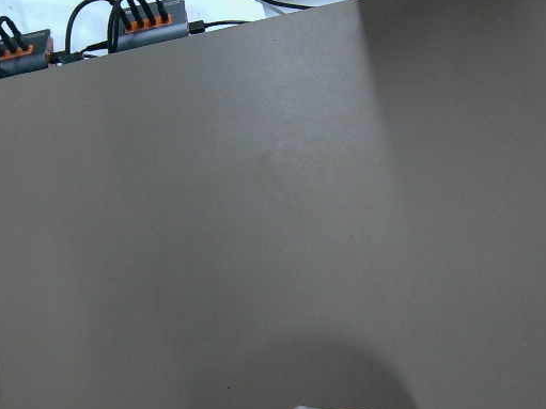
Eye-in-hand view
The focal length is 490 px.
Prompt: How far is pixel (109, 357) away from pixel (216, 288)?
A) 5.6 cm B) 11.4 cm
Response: B

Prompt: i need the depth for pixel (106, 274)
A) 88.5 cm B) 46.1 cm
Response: B

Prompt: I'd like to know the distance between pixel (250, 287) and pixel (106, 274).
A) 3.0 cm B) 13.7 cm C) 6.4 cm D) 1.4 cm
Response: B

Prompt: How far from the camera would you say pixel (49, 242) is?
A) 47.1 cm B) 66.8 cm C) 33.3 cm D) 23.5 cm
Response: A

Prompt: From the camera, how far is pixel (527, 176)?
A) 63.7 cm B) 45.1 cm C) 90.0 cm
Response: B

